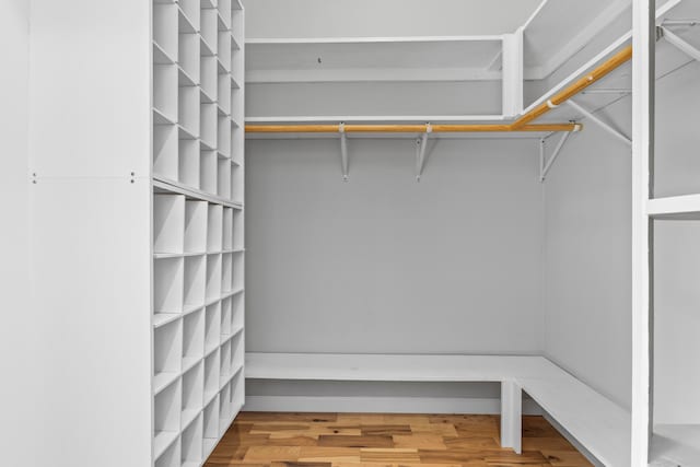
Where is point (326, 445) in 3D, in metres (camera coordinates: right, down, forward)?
(-0.12, 1.06, 2.43)

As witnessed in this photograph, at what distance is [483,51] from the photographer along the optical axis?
2564mm

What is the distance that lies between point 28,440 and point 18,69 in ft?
3.09

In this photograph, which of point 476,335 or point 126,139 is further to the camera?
point 476,335

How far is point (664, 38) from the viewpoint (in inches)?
56.0

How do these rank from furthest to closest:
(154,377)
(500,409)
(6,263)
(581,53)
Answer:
(500,409), (581,53), (154,377), (6,263)

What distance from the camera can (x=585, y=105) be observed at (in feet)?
6.98

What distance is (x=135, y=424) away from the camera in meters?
1.26

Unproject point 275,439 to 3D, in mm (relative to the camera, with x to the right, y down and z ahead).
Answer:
(-386, 1059, 2506)

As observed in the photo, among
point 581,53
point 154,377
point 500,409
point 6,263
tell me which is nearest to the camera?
point 6,263

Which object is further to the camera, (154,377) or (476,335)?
(476,335)

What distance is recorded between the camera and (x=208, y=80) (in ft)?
6.16

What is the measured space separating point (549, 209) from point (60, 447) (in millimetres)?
2527

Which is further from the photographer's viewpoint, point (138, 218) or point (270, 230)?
point (270, 230)

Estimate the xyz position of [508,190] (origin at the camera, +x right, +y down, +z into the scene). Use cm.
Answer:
(93, -25, 285)

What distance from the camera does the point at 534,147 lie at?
9.34ft

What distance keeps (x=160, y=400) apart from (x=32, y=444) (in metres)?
0.36

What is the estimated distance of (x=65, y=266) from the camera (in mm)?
1264

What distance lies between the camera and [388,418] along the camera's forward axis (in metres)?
2.77

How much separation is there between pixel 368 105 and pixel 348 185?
0.48 meters

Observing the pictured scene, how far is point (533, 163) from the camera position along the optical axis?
2852 millimetres

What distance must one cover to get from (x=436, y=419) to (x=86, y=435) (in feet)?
6.45

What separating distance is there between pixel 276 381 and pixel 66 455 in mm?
1648
